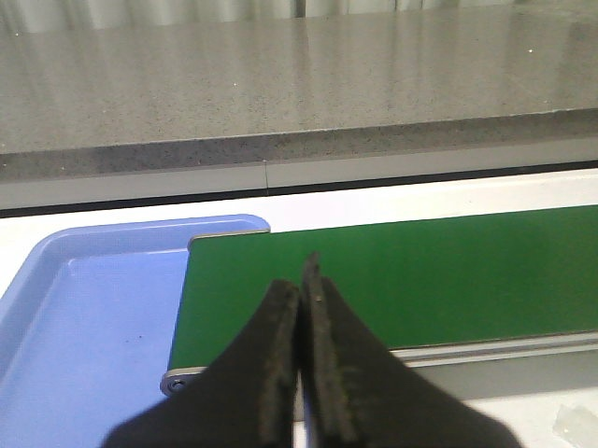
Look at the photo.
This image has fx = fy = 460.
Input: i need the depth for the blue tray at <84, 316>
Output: Approximately 45.7cm.
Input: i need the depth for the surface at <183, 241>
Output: Approximately 53.5cm.
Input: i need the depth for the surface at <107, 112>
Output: Approximately 65.8cm.
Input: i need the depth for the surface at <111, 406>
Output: Approximately 37.3cm.
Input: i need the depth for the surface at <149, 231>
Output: Approximately 52.8cm.
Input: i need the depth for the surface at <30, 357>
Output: Approximately 41.9cm.
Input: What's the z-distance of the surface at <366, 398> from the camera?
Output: 6.8cm.
